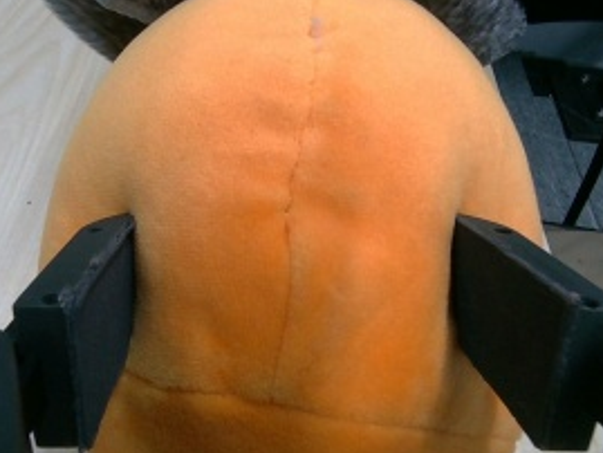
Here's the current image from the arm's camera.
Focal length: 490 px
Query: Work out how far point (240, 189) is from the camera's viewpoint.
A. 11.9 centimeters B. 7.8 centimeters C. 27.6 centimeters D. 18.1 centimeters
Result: B
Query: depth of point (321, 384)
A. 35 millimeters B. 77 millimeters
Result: B
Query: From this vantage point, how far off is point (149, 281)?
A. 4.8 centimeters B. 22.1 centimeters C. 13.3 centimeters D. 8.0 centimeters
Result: D
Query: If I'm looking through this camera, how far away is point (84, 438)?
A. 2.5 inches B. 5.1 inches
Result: A
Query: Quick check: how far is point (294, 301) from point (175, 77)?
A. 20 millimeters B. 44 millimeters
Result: B
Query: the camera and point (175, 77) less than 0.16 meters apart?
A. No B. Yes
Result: B
